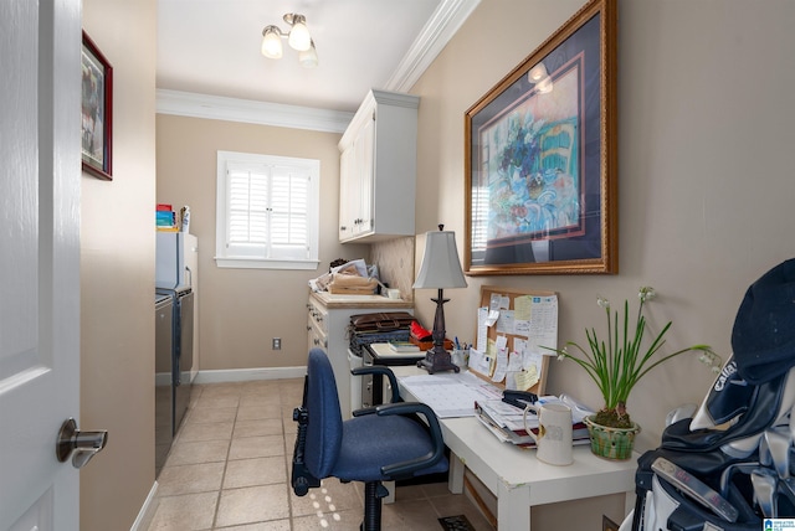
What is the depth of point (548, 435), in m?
1.062
